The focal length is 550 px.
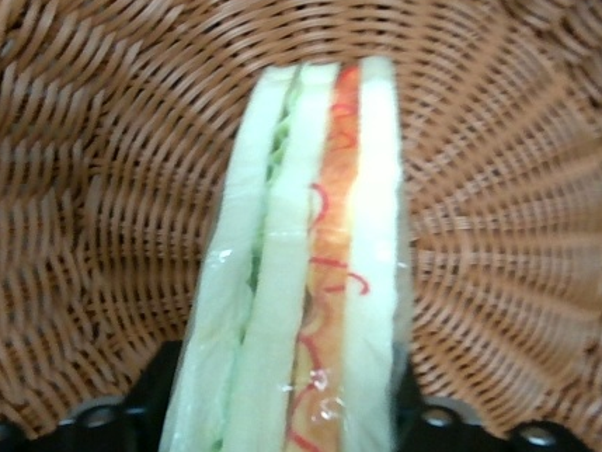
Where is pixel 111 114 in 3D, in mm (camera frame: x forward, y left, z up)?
(209, 72, 43)

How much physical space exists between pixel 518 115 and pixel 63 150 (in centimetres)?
17.3

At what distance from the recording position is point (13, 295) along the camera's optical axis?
0.198 meters

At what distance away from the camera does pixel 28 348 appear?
0.201m

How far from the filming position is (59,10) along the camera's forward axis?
17.5 centimetres

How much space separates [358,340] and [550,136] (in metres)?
0.126

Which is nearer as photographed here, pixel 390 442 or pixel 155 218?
pixel 390 442

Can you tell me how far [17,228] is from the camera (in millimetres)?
197

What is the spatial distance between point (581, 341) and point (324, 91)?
14.9 centimetres

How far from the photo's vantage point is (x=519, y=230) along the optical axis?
0.696 ft

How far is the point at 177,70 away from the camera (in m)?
0.206

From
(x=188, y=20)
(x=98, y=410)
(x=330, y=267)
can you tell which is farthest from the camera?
(x=188, y=20)

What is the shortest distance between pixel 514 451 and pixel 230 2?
0.570ft

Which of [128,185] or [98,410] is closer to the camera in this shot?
[98,410]

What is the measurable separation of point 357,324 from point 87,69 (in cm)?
13.3

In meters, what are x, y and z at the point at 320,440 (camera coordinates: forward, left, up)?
(0.125, -0.005, -0.048)

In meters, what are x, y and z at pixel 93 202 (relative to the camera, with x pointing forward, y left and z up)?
(0.214, 0.080, 0.009)

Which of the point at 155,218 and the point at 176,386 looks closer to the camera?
the point at 176,386

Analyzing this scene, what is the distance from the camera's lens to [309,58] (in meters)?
0.203

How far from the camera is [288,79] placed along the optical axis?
187 millimetres

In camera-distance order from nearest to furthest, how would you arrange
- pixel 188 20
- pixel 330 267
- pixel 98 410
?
1. pixel 98 410
2. pixel 330 267
3. pixel 188 20

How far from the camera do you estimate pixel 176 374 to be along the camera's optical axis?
0.140m
